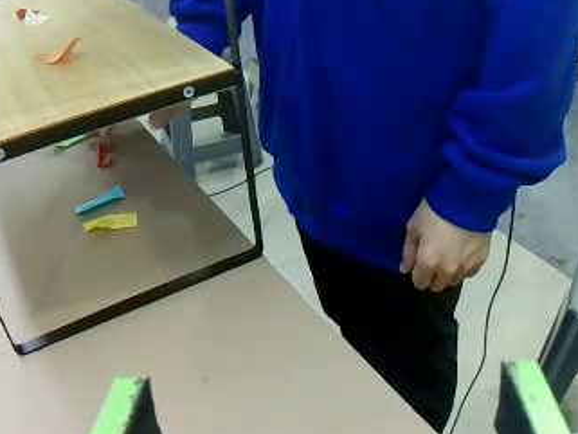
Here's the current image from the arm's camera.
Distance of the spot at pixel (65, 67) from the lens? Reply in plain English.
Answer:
About 459 millimetres from the camera.
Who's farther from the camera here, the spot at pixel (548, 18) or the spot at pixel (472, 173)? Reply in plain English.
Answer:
It would be the spot at pixel (472, 173).
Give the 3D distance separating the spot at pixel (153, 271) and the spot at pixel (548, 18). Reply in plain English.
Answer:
It's about 366 millimetres.
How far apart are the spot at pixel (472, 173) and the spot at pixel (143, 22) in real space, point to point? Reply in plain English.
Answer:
Roughly 307 millimetres in a straight line.
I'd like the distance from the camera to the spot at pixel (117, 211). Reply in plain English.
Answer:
591 millimetres from the camera.
